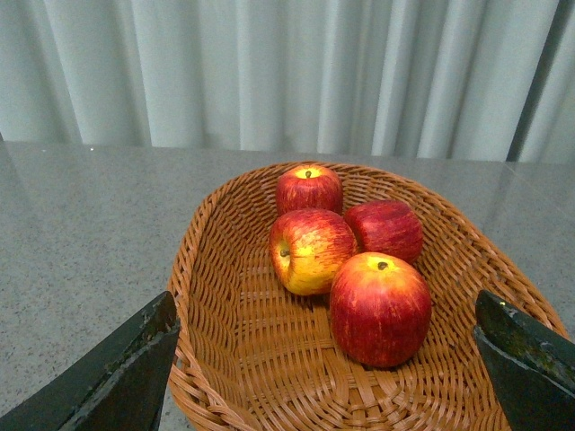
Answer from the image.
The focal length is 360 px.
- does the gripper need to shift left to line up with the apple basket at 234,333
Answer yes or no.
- yes
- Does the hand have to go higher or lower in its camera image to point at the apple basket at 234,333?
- To face the apple basket at 234,333 head-on, the arm should shift in its camera frame down.
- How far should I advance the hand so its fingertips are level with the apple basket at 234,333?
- The forward offset of the apple basket at 234,333 from the gripper's fingertips along the approach axis is 4.2 inches.
